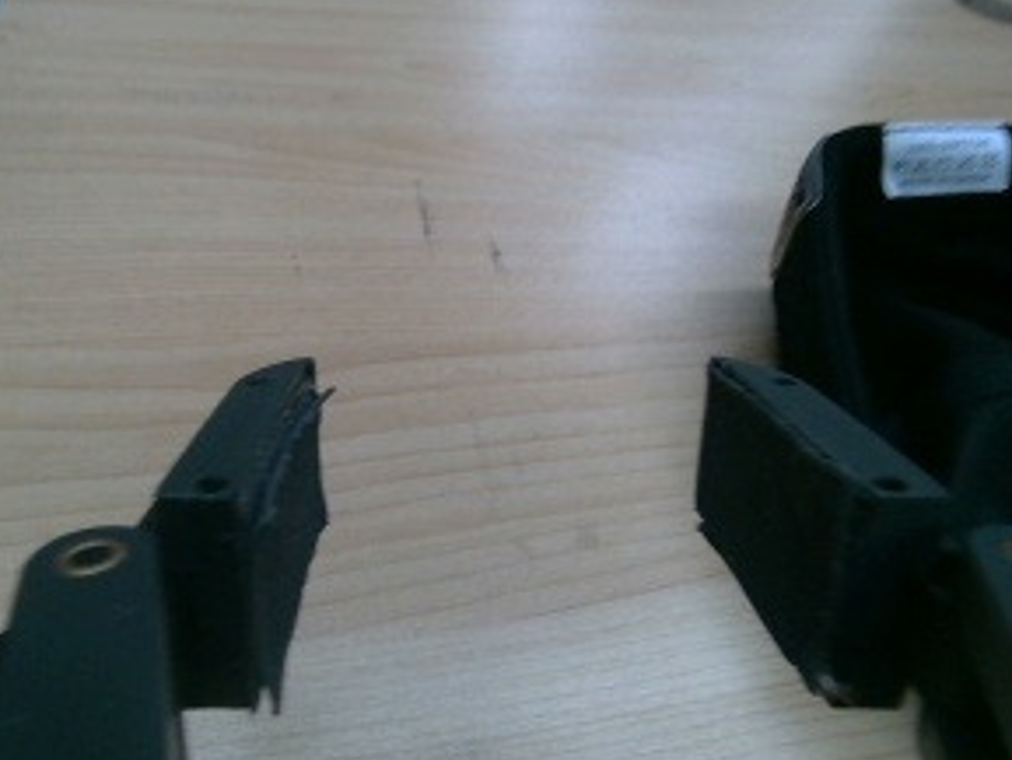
1. What's the physical length of the white care label at 947,159? Tell me briefly.
Approximately 3 cm.
2. To pick up the white care label at 947,159, how wide is it across? Tell me briefly.
Roughly 2 cm.
3. Report the depth value at the white care label at 947,159. Answer in a sentence.
The camera is 20 cm from the white care label at 947,159.
